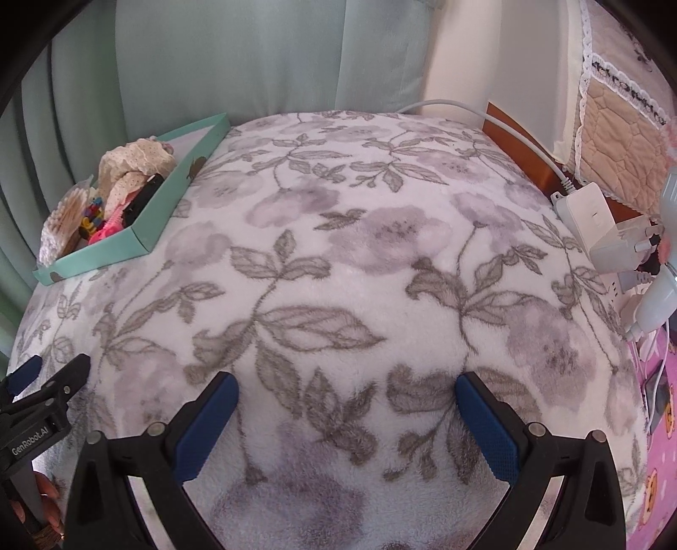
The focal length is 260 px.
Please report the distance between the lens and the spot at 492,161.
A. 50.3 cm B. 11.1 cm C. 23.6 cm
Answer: C
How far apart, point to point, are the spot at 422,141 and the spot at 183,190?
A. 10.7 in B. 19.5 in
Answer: A
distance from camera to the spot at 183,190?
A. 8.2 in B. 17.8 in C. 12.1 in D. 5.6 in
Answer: A
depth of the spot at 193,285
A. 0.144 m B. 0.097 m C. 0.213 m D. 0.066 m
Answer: A
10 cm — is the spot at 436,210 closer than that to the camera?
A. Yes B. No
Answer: B
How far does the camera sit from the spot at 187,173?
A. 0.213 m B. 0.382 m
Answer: A
